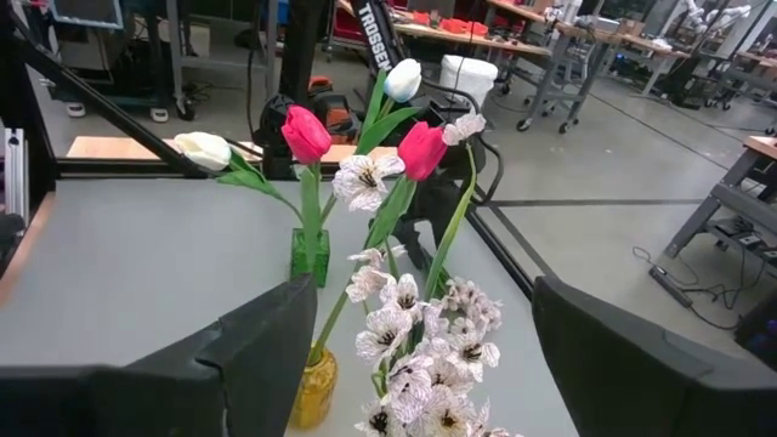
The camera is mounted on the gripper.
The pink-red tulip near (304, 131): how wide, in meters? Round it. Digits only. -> 0.04
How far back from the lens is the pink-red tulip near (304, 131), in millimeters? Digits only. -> 306
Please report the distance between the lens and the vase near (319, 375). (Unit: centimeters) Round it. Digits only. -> 39
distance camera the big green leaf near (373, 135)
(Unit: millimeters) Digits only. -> 481
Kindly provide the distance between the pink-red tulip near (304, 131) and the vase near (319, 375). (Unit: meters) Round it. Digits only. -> 0.24
